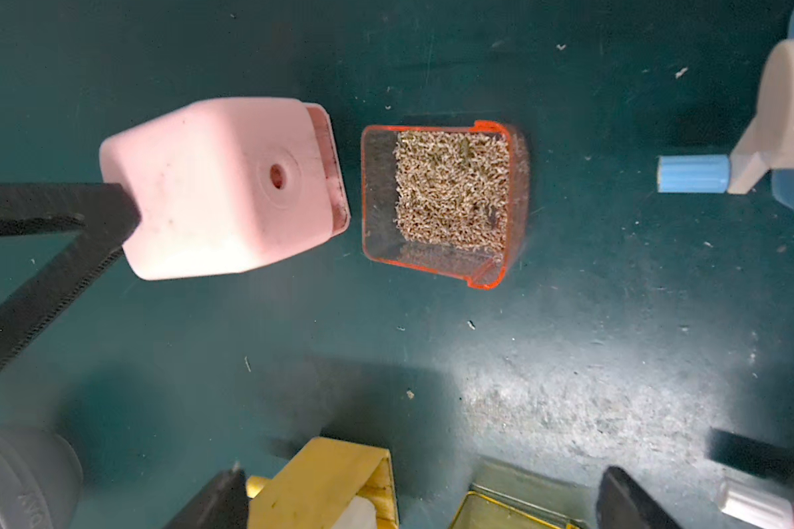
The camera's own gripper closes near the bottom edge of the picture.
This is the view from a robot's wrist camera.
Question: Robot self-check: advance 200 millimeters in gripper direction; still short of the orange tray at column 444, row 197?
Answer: no

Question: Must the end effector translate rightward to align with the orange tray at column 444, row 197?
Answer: yes

